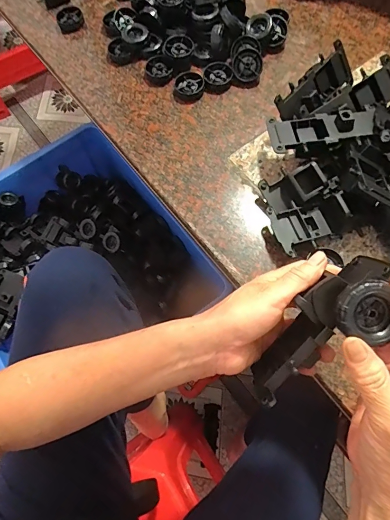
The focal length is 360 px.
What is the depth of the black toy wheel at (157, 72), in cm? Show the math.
Edge pixels: (159, 55), (159, 86)
Actual span ≈ 5.2 cm
Apparent span = 86 - 55 = 31 px
Distance from the camera = focal length · actual span / apparent span = 360 · 5.2 / 31 = 60.4 cm
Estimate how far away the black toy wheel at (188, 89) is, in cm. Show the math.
Edge pixels: (189, 71), (189, 103)
Actual span ≈ 5.2 cm
Apparent span = 103 - 71 = 32 px
Distance from the camera = focal length · actual span / apparent span = 360 · 5.2 / 32 = 58.5 cm
